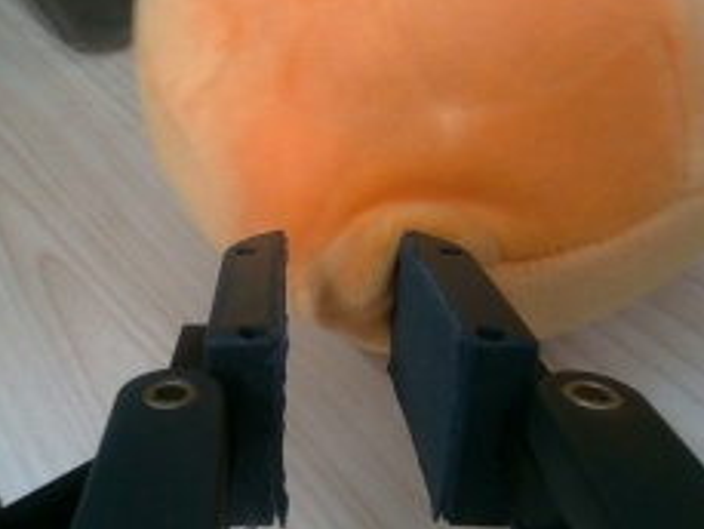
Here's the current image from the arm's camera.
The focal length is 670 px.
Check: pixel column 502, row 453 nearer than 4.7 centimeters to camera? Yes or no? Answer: no
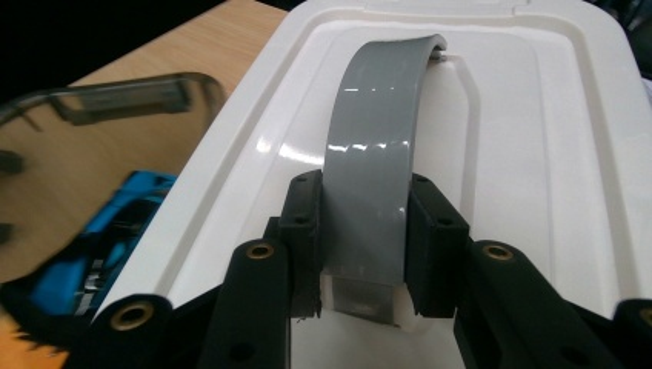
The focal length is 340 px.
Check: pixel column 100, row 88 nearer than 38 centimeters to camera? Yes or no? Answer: yes
